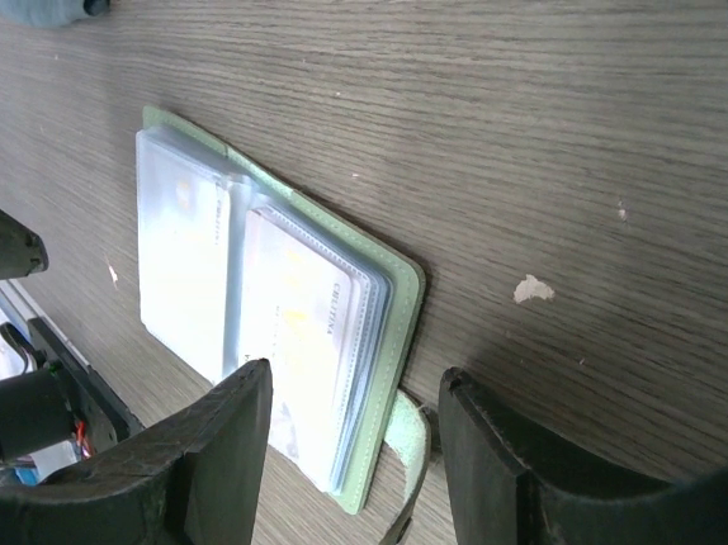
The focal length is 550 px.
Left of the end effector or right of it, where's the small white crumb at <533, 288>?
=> Right
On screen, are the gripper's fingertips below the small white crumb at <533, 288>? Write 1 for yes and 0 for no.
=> 1
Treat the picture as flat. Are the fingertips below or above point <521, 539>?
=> Above
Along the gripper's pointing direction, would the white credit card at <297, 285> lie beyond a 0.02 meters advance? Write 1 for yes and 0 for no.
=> 1
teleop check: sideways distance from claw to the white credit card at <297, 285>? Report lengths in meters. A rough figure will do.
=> 0.02 meters left
